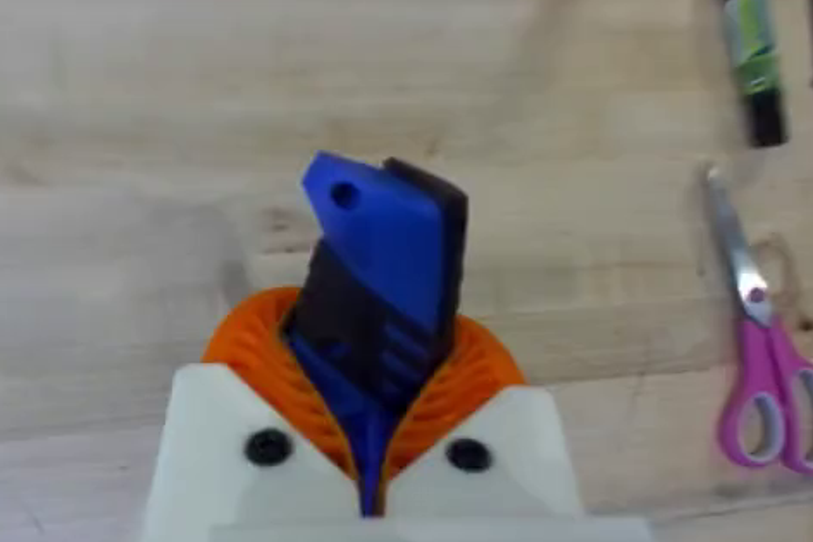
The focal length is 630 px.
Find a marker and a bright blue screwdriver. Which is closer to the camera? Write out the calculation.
Marker: pixel (748, 54), depth ~ 41.2 cm
Bright blue screwdriver: pixel (383, 267), depth ~ 17.0 cm
Comparison: 17.0 < 41.2
Closer: bright blue screwdriver
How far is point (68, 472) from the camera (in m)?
0.34
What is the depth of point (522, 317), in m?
0.39
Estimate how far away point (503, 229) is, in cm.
39.3
